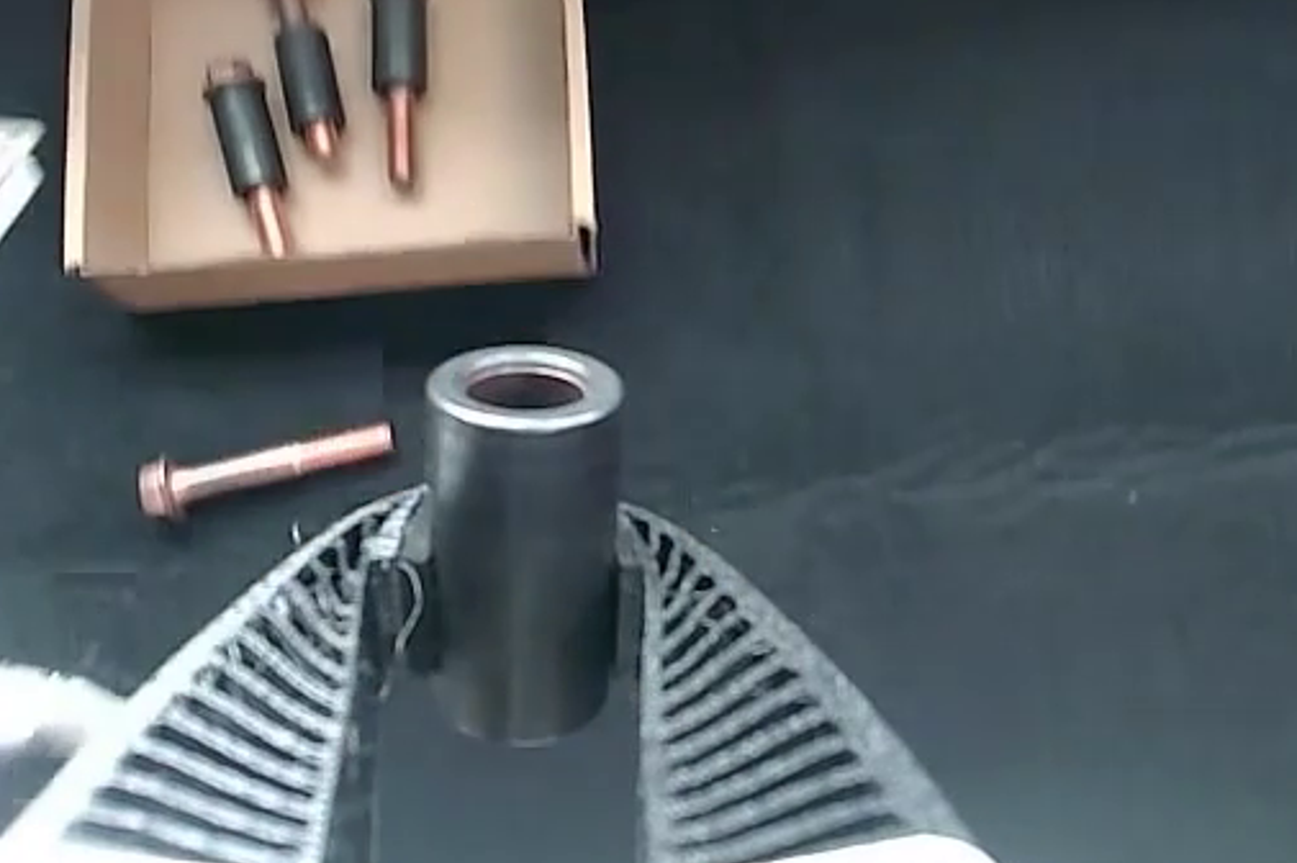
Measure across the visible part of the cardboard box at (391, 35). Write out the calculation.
Real size ≈ 16.0 cm
Edge pixels: (70, 47), (583, 28)
Apparent size = √((583 − 70)² + (47 − 28)²) = 513 px
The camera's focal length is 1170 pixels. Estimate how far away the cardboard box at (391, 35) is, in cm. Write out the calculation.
Distance = focal length × real size ÷ apparent size = 1170 × 16.0 ÷ 513 = 36.5 cm
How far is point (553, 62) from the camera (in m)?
0.386
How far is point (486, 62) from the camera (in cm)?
38.9
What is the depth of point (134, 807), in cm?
8.6
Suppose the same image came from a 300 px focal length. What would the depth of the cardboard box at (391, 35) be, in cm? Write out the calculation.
Distance = focal length × real size ÷ apparent size = 300 × 16.0 ÷ 513 = 9.4 cm
